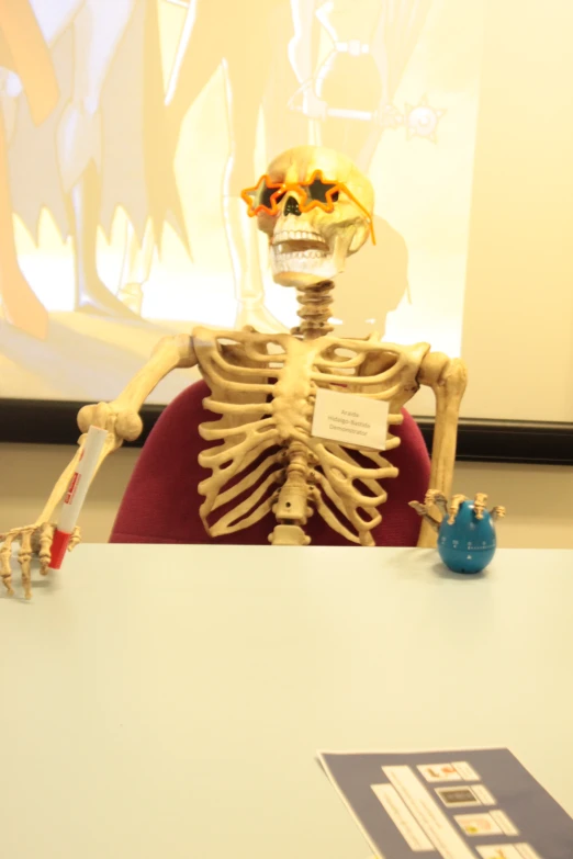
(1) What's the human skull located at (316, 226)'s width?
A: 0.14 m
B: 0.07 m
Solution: A
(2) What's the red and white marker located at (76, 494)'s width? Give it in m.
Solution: 0.02 m
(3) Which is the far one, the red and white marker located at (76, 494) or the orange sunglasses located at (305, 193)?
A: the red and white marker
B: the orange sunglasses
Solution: B
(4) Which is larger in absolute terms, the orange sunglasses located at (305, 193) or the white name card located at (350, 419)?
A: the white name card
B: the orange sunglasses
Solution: B
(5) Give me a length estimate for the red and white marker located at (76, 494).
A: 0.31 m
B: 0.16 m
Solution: B
